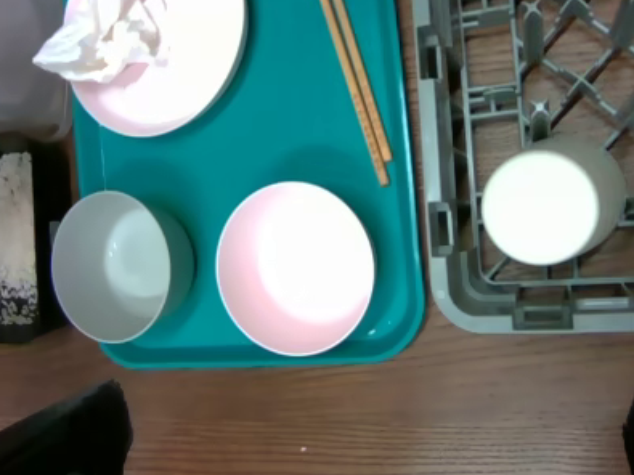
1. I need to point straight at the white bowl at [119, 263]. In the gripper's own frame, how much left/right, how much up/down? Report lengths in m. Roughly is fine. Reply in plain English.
The in-plane displacement from the gripper axis to the white bowl at [119, 263] amounts to 0.23 m left and 0.16 m down.
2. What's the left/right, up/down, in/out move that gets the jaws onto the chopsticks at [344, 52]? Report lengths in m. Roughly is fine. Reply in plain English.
The chopsticks at [344, 52] are 0.03 m left, 0.02 m up and 0.34 m forward.
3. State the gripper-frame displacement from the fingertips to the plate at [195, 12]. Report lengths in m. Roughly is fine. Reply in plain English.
Should be 0.15 m left, 0.05 m up and 0.39 m forward.
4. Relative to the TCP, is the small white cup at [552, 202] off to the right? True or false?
true
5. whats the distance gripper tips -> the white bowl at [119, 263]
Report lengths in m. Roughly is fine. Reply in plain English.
0.43 m in a straight line.
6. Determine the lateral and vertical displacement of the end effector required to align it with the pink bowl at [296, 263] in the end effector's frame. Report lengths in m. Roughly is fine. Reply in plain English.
The sideways and vertical offset from the gripper's axis to the pink bowl at [296, 263] is 0.06 m left and 0.13 m down.
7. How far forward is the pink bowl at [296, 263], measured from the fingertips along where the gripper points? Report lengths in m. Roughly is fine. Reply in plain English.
0.27 m ahead.
